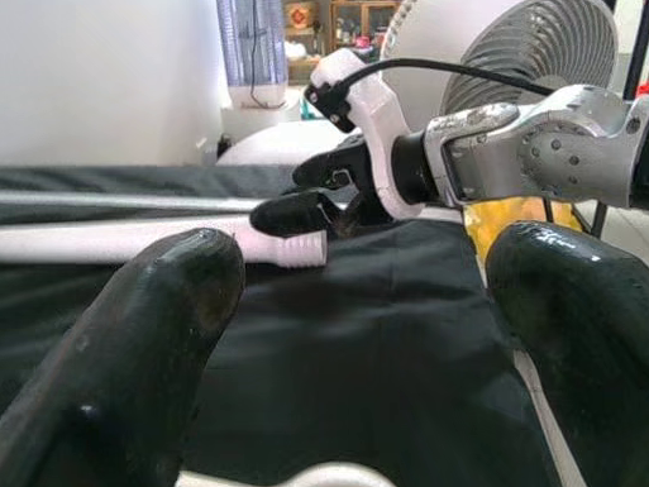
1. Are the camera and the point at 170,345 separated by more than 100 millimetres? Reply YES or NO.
NO
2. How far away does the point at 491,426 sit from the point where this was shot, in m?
0.286 metres
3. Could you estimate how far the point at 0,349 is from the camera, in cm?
38.0 centimetres
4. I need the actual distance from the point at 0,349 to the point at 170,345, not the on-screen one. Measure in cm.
38.5 centimetres
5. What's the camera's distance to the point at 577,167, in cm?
26.8 centimetres
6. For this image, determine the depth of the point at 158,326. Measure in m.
0.068 metres
